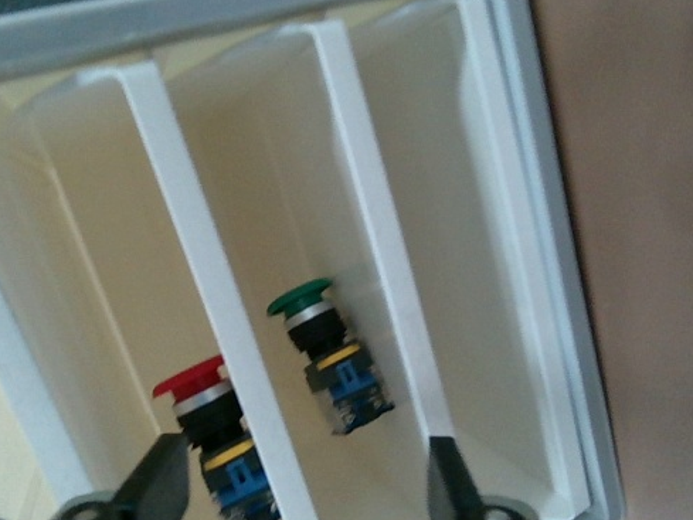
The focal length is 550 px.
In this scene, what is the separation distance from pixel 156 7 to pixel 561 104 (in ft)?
0.53

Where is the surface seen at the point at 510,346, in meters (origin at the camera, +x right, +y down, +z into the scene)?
(0.085, 0.045, 0.284)

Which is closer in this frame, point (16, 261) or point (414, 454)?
point (16, 261)

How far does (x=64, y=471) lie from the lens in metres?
0.17

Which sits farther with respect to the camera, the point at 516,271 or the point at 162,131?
the point at 516,271

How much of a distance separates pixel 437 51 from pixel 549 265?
0.11 meters

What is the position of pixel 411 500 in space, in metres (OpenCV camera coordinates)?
(0.037, 0.136, 0.306)

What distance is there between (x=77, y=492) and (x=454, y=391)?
0.24 metres

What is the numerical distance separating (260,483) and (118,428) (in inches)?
3.19

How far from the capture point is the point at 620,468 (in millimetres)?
268

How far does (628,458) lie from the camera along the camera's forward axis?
26.1 centimetres

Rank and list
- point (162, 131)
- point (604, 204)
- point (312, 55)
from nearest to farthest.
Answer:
1. point (162, 131)
2. point (312, 55)
3. point (604, 204)

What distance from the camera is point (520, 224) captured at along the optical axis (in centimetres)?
24.6

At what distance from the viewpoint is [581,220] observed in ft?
0.79

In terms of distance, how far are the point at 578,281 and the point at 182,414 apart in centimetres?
19.2

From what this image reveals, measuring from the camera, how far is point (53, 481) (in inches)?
6.73

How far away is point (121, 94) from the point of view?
0.650 feet

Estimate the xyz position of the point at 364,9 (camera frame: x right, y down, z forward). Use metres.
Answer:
(0.007, -0.094, 0.207)

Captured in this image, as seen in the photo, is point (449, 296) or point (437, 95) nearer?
point (437, 95)

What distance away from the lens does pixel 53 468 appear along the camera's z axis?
17.1 cm

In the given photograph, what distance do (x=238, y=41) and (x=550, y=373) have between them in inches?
7.86

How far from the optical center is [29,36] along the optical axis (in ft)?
0.52

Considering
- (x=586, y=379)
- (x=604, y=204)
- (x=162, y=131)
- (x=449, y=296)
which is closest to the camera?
(x=162, y=131)
